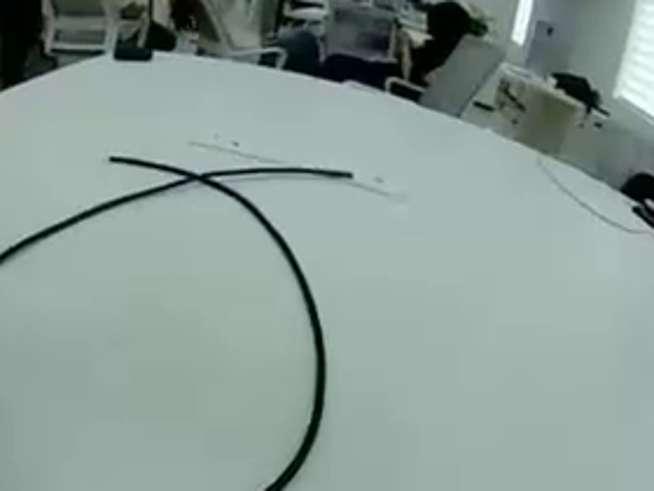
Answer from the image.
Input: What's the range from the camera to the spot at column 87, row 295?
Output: Roughly 34.4 centimeters from the viewpoint.
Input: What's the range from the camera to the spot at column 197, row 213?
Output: Roughly 48.3 centimeters from the viewpoint.
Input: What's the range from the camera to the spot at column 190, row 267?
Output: Roughly 40.4 centimeters from the viewpoint.
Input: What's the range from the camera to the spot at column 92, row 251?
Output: Roughly 39.3 centimeters from the viewpoint.
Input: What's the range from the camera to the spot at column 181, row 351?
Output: Roughly 31.9 centimeters from the viewpoint.
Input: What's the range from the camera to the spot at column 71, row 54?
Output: Roughly 257.3 centimeters from the viewpoint.
